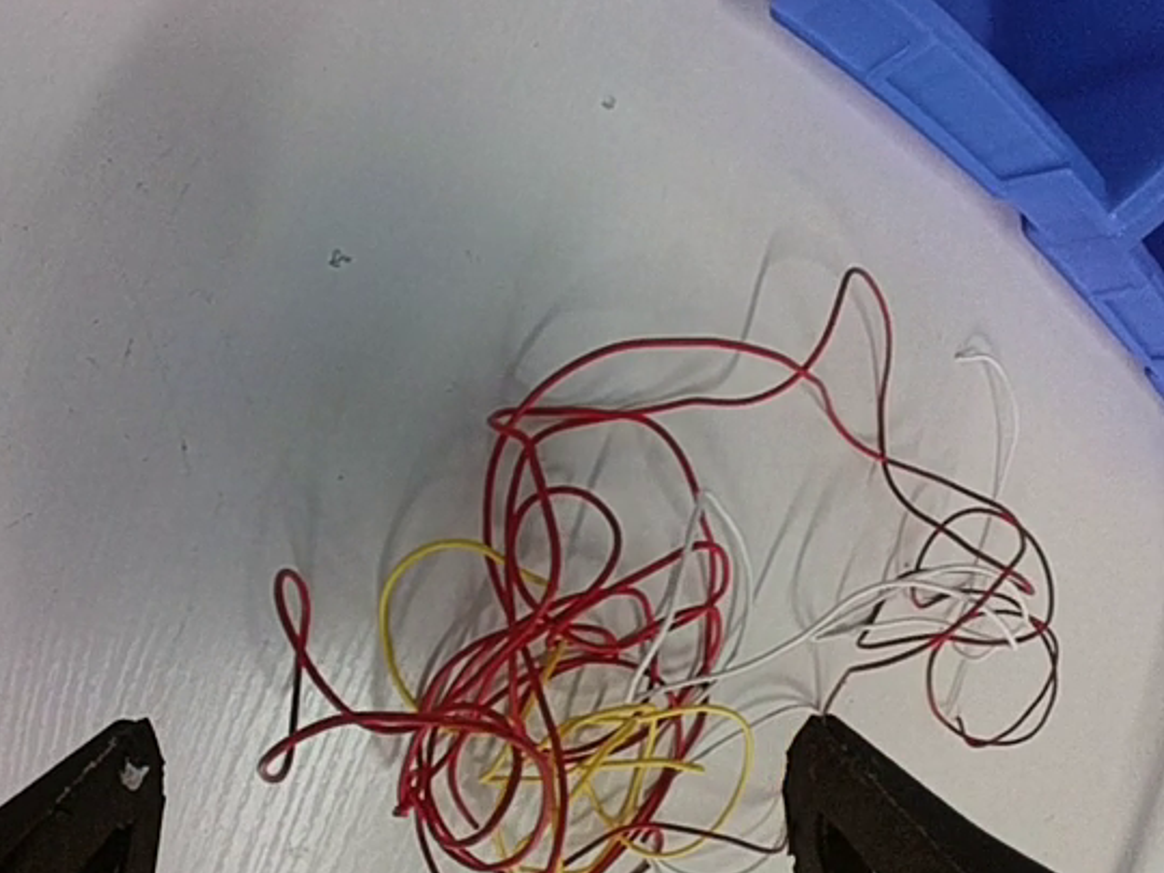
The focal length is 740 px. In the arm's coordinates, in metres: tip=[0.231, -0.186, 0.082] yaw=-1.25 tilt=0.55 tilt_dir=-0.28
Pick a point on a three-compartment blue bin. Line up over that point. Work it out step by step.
Three-compartment blue bin: at (1016, 20)
Going straight down, the gripper lands at: (361, 616)
Gap right in the picture ≈ 0.282 m
Gap up in the picture ≈ 0.229 m
Picture right, in the arm's axes = (cos(yaw), sin(yaw)) = (cos(-1.25), sin(-1.25)) = (0.315, -0.949)
Picture up, in the arm's axes = (-sin(yaw), cos(yaw)) = (0.949, 0.315)
Move = gap right × picture right + gap up × picture up = 0.282 × (0.315, -0.949) + 0.229 × (0.949, 0.315) = (0.306, -0.195) m
New position = tip + move = (0.231, -0.186) + (0.306, -0.195) = (0.537, -0.381) m
Distance to move = √(0.306² + (-0.195)²) = 0.363 m
Lined up already (within 0.02 m)? 0.363 ≥ 0.02, so no
